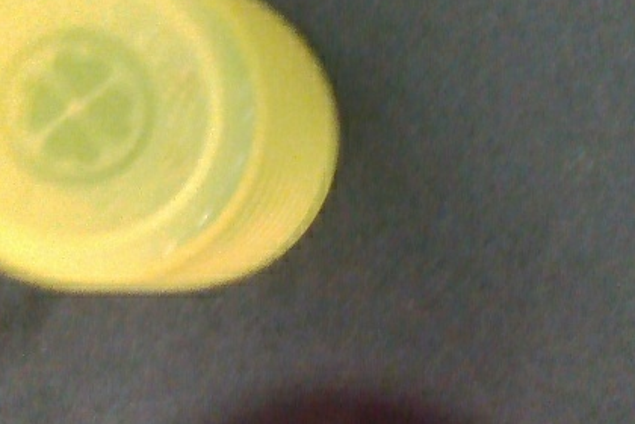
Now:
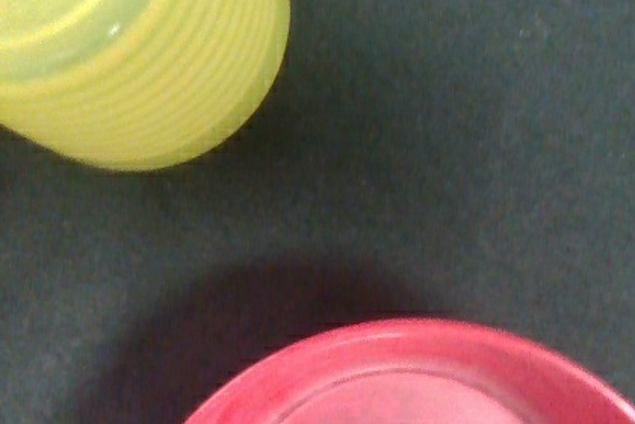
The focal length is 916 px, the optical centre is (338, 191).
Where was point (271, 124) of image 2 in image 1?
[320, 246]
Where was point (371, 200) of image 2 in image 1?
[417, 322]
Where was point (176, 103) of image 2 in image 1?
[238, 258]
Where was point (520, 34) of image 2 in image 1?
[566, 162]
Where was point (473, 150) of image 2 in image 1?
[518, 275]
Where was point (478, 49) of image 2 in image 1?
[524, 176]
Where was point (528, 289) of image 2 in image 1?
[570, 413]
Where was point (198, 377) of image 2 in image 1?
out of view
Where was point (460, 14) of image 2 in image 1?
[507, 142]
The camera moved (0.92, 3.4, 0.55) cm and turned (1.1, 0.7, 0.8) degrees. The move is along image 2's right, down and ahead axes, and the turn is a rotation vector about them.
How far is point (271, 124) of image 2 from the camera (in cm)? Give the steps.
In image 1: (320, 246)
Lens distortion: small
Without the rotation = (320, 246) rotated by (-1.1, -0.7, -0.8) degrees = (310, 264)
Disparity in y = 264 - 124 = 140 px
Pixels from centre = 264 - 191 = 73 px
Depth = (focal length * move down - pixels from centre * move ahead) / disparity = (916 * 3.4 - 73 * 0.55) / 140 = (3114.4 - 40.15) / 140 = 3074.25 / 140 = 22.0 cm
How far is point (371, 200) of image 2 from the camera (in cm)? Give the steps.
In image 1: (417, 322)
Lens distortion: small
Without the rotation = (417, 322) rotated by (-1.1, -0.7, -0.8) degrees = (408, 339)
Disparity in y = 339 - 200 = 139 px
Pixels from centre = 339 - 191 = 148 px
Depth = (focal length * move down - pixels from centre * move ahead) / disparity = (916 * 3.4 - 148 * 0.55) / 139 = (3114.4 - 81.4) / 139 = 3033 / 139 = 21.8 cm
